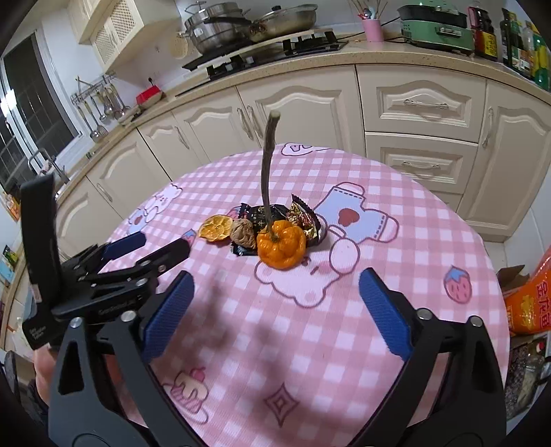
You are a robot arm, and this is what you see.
### what depth is the surface at x=422, y=282 at
Use inches.
5.0 inches.

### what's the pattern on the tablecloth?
It's a pink and white check with printed cartoon-style shapes on it.

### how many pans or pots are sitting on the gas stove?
Two.

### What's the camera's distance to the pumpkin seen at x=281, y=248? Use inches.
6.7 inches.

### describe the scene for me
A black gripper reaches over a cloth-covered table in a kitchen, with a small cluster of dried-looking decorative items, including a round orange one with a long dark stem, near the middle. Behind it are cream cabinets and a counter with a gas stove, a green appliance and some bottles. Utensils hang on a rack at the left by a window.

